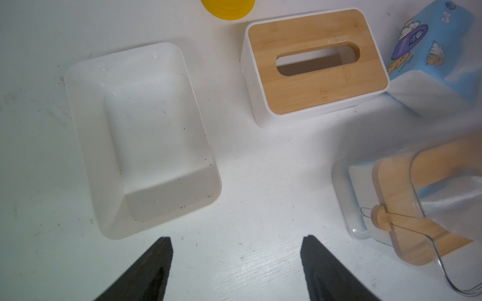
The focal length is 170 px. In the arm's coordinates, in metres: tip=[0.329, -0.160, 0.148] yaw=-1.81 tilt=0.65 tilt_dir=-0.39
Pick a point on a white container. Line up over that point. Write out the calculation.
White container: pixel (153, 174)
Going straight down, the gripper lands at: (226, 205)
Gap right in the picture: about -0.098 m
Gap up in the picture: about 0.040 m
Picture right, in the arm's axes = (cos(yaw), sin(yaw)) = (cos(-1.81), sin(-1.81)) = (-0.237, -0.972)
Picture up, in the arm's axes = (-sin(yaw), cos(yaw)) = (0.972, -0.237)
Move = gap right * picture right + gap up * picture up = -0.098 * (-0.237, -0.972) + 0.040 * (0.972, -0.237) = (0.062, 0.086) m
Target = tip + move = (0.329, -0.160) + (0.062, 0.086) = (0.391, -0.074) m
Length of the move = sqrt(0.062^2 + 0.086^2) = 0.106 m
Lined up already (within 0.02 m)? 0.106 >= 0.02, so no
